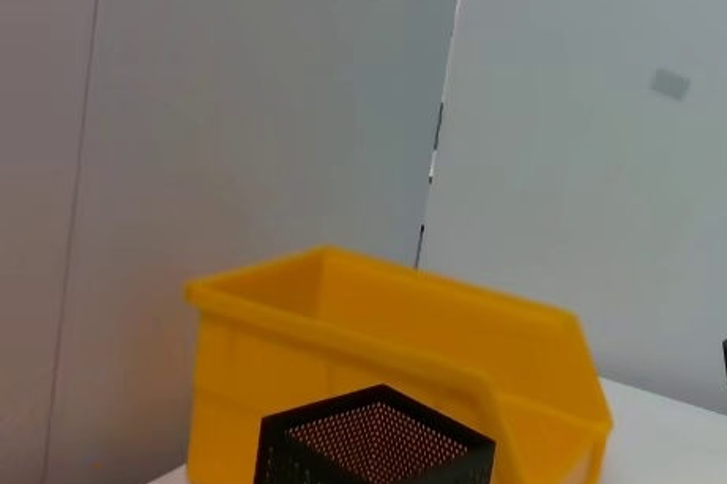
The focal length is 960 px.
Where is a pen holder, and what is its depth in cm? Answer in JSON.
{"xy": [371, 456], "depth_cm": 44.8}
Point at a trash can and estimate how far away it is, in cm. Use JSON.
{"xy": [393, 369], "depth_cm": 47.4}
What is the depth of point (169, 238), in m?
0.573
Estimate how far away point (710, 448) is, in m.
0.712
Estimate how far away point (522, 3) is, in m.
0.832
